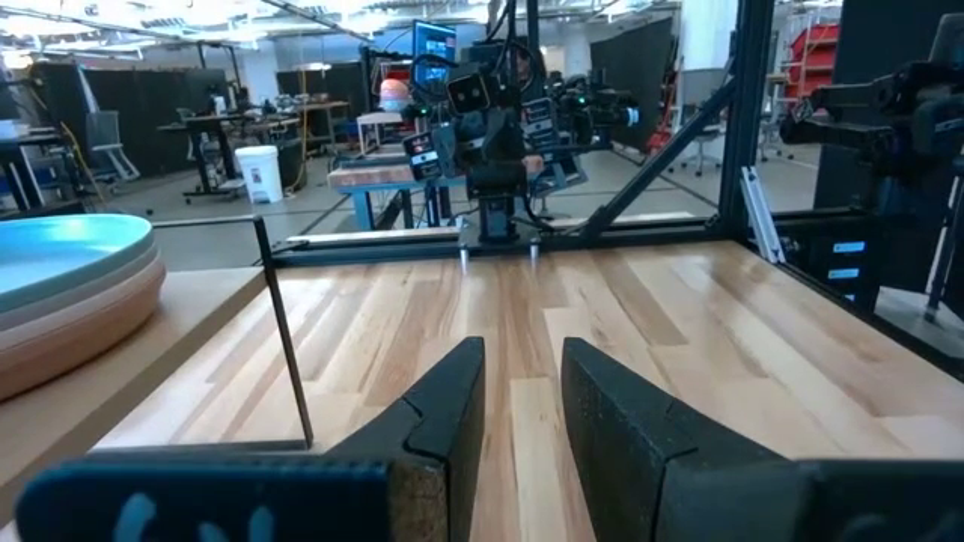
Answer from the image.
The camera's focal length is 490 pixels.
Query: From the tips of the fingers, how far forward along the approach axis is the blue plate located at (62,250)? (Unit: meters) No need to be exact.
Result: The remaining forward travel before the fingers are even with the blue plate located at (62,250) is 0.18 m.
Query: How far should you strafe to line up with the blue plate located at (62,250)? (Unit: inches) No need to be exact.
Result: The lateral shift required before the jaws line up with the blue plate located at (62,250) is 10 in to the left.
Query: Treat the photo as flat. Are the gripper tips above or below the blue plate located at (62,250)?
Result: The gripper tips appear below the blue plate located at (62,250) in the photo.
